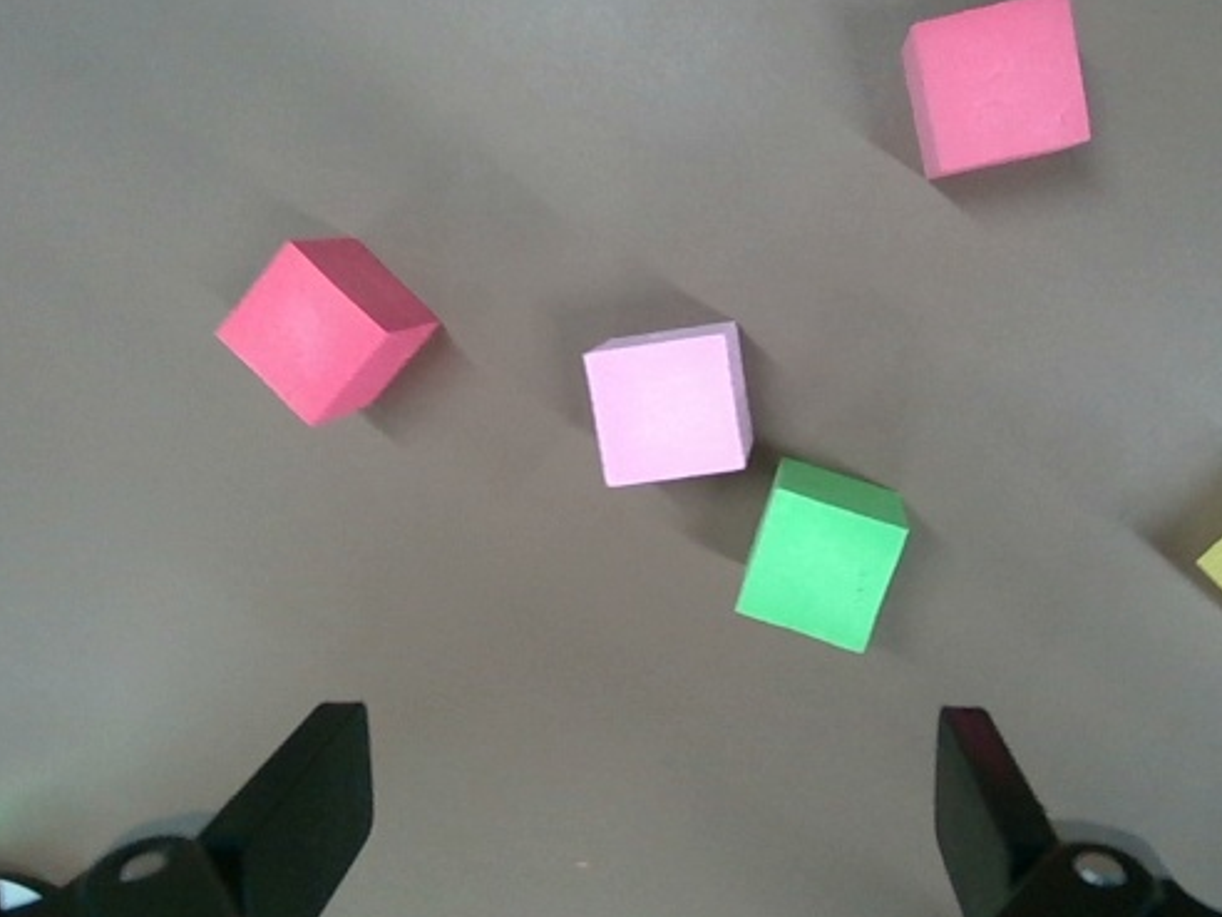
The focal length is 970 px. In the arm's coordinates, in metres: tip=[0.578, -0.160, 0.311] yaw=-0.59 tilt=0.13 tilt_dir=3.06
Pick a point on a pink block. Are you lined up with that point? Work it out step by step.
Pink block: at (989, 70)
Spot straight below the gripper: (765, 426)
Offset right in the image ≈ 0.095 m
Offset up in the image ≈ 0.154 m
Image right, in the arm's axes = (cos(yaw), sin(yaw)) = (cos(-0.59), sin(-0.59)) = (0.831, -0.556)
Image up, in the arm's axes = (-sin(yaw), cos(yaw)) = (0.556, 0.831)
Move = offset right * image right + offset up * image up = 0.095 * (0.831, -0.556) + 0.154 * (0.556, 0.831) = (0.165, 0.075) m
Goal = tip + move = (0.578, -0.160) + (0.165, 0.075) = (0.743, -0.085) m
Length of the move = sqrt(0.165^2 + 0.075^2) = 0.181 m
Lined up (within 0.02 m)? 0.181 >= 0.02, so no
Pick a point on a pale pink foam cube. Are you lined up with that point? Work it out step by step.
Pale pink foam cube: at (669, 398)
Spot straight below the gripper: (765, 426)
Offset right in the image ≈ -0.037 m
Offset up in the image ≈ 0.023 m
Image right, in the arm's axes = (cos(yaw), sin(yaw)) = (cos(-0.59), sin(-0.59)) = (0.831, -0.556)
Image up, in the arm's axes = (-sin(yaw), cos(yaw)) = (0.556, 0.831)
Move = offset right * image right + offset up * image up = -0.037 * (0.831, -0.556) + 0.023 * (0.556, 0.831) = (-0.018, 0.040) m
Goal = tip + move = (0.578, -0.160) + (-0.018, 0.040) = (0.560, -0.120) m
Length of the move = sqrt((-0.018)^2 + 0.040^2) = 0.044 m
Lined up (within 0.02 m)? 0.044 >= 0.02, so no
